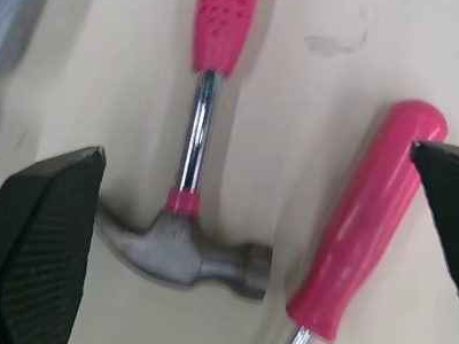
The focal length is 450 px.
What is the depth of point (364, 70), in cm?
16.5
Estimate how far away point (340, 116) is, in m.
0.16
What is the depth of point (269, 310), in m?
0.16
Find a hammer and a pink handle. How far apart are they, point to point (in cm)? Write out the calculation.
Hammer: at (172, 252), depth ≈ 15.3 cm
Pink handle: at (376, 200), depth ≈ 14.2 cm
Offset across the image ≈ 6.9 cm
Depth offset = 15.3 - 14.2 = 1.1 cm
Distance = √(offset across the image² + depth offset²) = √(6.9² + 1.1²) = 7.0 cm
